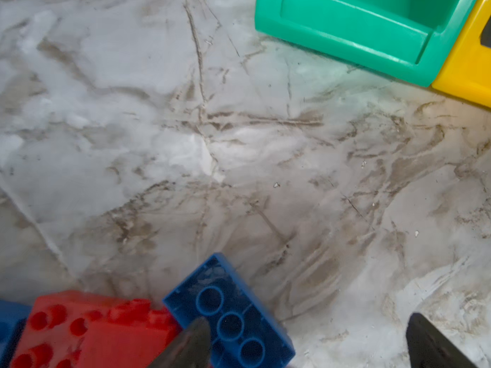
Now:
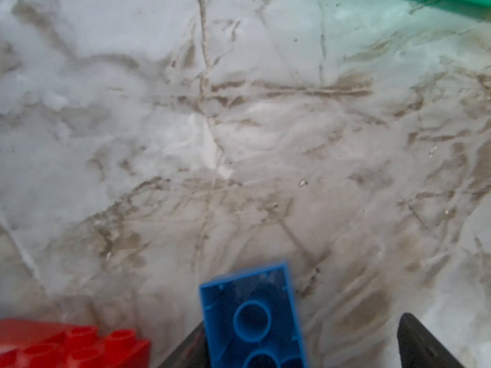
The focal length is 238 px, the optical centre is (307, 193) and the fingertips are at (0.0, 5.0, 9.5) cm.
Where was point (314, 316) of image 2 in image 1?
[285, 279]
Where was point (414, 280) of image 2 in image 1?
[353, 250]
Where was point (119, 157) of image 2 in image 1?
[133, 165]
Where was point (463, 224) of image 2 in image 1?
[384, 212]
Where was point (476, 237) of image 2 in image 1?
[392, 220]
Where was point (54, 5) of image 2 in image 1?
[76, 46]
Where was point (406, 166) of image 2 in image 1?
[347, 174]
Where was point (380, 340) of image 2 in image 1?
[331, 293]
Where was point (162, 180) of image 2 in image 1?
[169, 183]
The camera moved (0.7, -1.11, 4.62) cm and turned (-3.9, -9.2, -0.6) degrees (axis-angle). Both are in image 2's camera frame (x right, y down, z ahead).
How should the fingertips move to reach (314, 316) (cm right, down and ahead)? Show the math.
Match in image 1: (285, 279)
Lens distortion: small
Corrected for the turn = (285, 279) rotated by (3.9, 9.2, 0.6) degrees = (323, 261)
Shift in y = 261 - 316 = -55 px
Pixels from centre = 261 - 193 = 68 px
Depth = (focal length × move down - pixels from centre × move ahead) / shift = (238 × (-1.11) - 68 × 4.62) / (-55) = (-264.18 - 314.16) / (-55) = -578.34 / (-55) = 10.5 cm
Right of the camera ≈ 0.3 cm
Down from the camera ≈ 5.1 cm
From the fingertips = (right, down, depth) - fingertips = (0.3, 5.1, 10.5) - (0.0, 5.0, 9.5) = (0.3, 0.1, 1.0) cm
Between the fingers? maybe
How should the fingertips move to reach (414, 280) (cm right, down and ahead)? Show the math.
Match in image 1: (353, 250)
Lens distortion: small
Corrected for the turn = (353, 250) rotated by (3.9, 9.2, 0.6) degrees = (393, 236)
Shift in y = 236 - 280 = -44 px
Pixels from centre = 236 - 193 = 43 px
Depth = (focal length × move down - pixels from centre × move ahead) / shift = (238 × (-1.11) - 43 × 4.62) / (-44) = (-264.18 - 198.66) / (-44) = -462.84 / (-44) = 10.5 cm
Right of the camera ≈ 4.7 cm
Down from the camera ≈ 3.6 cm
From the fingertips = (right, down, depth) - fingertips = (4.7, 3.6, 10.5) - (0.0, 5.0, 9.5) = (4.7, -1.4, 1.0) cm
Between the fingers? no
